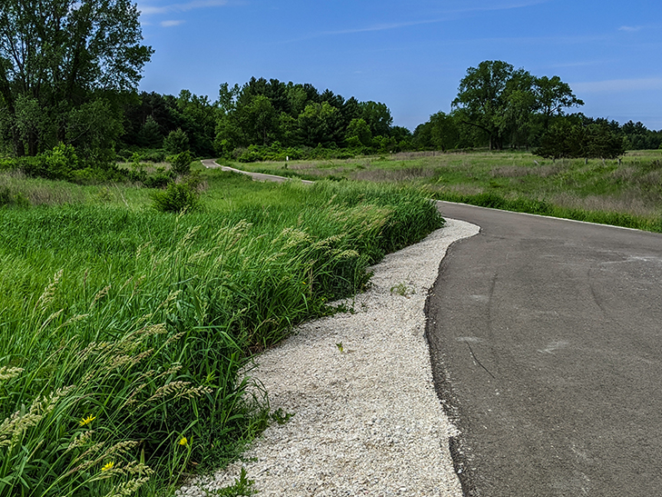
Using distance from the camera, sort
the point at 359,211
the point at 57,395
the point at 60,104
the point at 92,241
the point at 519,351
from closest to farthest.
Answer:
the point at 57,395 < the point at 519,351 < the point at 92,241 < the point at 359,211 < the point at 60,104

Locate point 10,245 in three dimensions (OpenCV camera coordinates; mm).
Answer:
(-4528, -36, 7532)

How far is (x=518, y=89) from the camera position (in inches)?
3053

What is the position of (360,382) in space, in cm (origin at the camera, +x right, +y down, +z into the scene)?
(25, 116, 493)

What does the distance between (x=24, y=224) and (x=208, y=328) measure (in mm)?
6715

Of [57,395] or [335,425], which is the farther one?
[335,425]

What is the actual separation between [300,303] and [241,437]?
116 inches

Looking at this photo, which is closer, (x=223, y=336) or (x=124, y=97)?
(x=223, y=336)

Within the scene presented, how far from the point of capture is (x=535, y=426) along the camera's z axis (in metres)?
4.25

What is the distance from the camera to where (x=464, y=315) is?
22.9ft

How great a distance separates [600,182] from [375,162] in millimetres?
26294

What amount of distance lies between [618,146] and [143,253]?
173 feet

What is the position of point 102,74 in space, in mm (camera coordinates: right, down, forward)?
(-13387, -10137, 31319)

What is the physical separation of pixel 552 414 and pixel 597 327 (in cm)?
254

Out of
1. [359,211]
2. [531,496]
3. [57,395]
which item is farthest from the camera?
[359,211]

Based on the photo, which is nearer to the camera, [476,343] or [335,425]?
[335,425]

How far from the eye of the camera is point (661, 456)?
392 cm

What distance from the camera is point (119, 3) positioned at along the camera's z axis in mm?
30877

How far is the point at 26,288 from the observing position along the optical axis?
5025 millimetres

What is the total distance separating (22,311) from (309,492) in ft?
8.22

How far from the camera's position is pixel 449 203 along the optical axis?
23.5 meters

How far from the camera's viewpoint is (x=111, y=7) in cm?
3061

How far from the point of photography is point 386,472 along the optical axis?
3.60m
